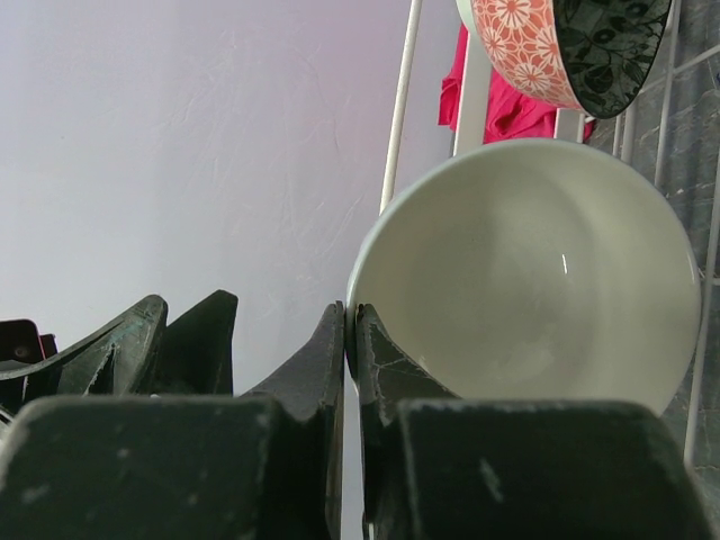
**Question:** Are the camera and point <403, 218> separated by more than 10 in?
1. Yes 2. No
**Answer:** 2.

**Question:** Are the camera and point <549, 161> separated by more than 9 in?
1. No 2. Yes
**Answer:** 1.

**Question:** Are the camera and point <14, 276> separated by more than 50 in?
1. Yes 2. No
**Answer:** 2.

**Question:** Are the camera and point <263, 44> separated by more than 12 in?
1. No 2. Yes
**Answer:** 2.

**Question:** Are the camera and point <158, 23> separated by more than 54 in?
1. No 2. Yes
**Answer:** 1.

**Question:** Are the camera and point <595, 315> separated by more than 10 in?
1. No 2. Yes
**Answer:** 1.

